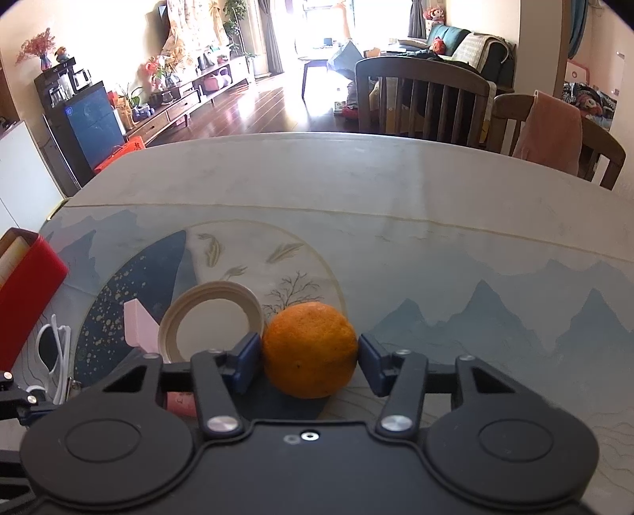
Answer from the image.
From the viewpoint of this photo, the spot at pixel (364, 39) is 335.5 centimetres away.
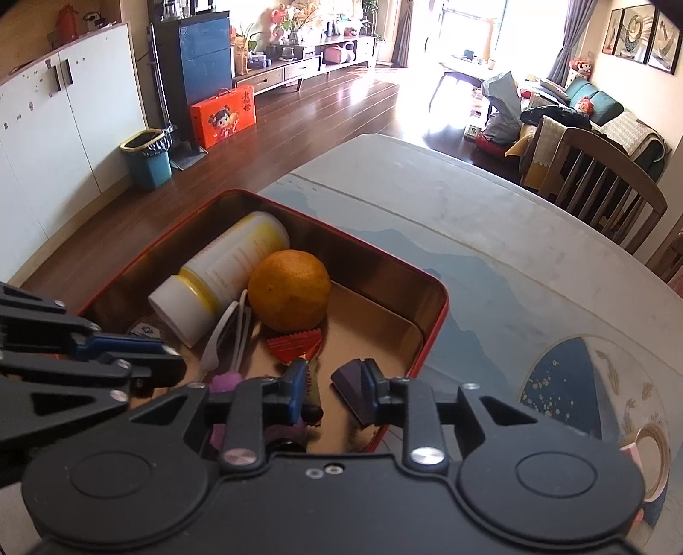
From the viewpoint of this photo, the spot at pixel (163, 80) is 142.3 centimetres away.
